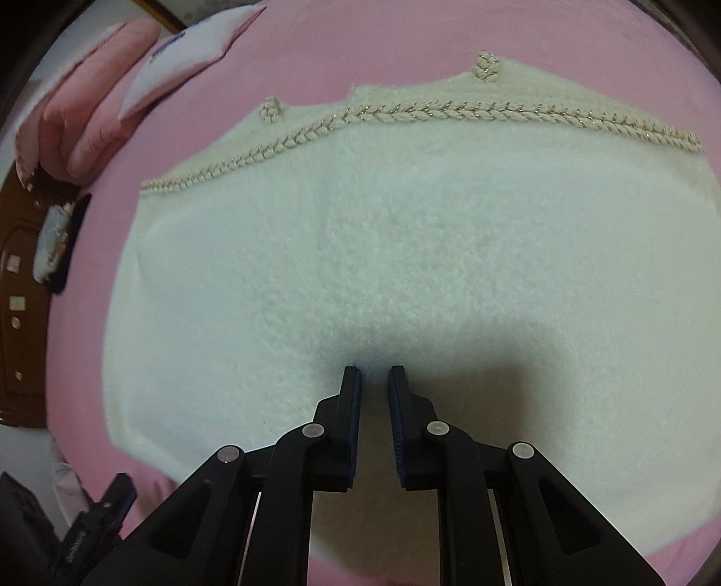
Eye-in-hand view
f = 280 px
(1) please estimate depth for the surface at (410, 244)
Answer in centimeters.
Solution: 10.4 cm
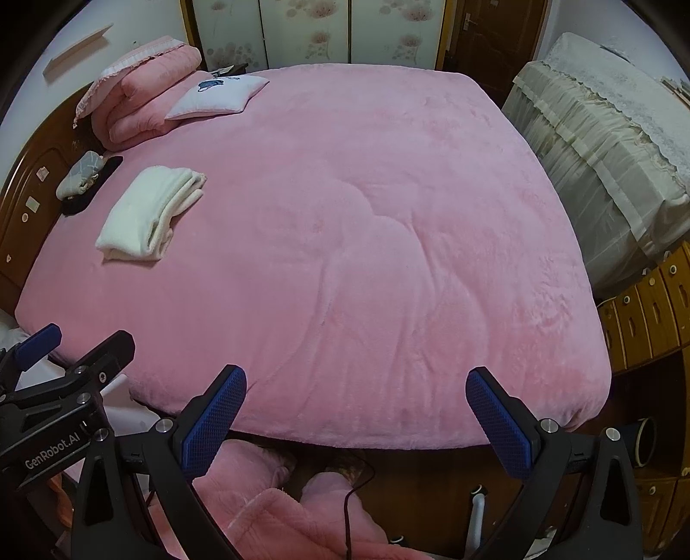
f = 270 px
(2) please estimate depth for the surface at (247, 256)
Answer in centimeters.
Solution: 60.2 cm
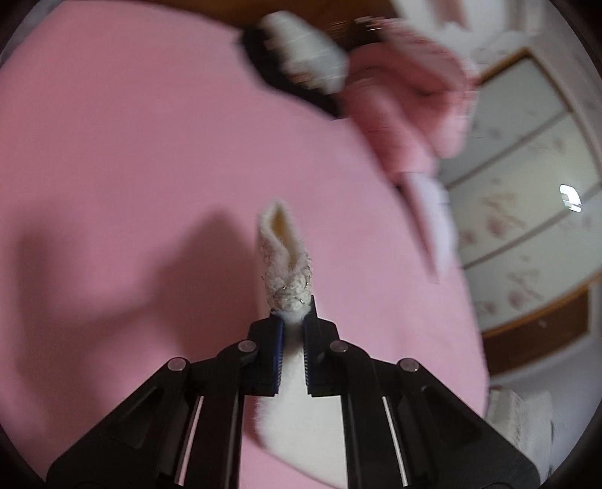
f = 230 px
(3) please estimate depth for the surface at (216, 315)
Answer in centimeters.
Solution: 17.7 cm
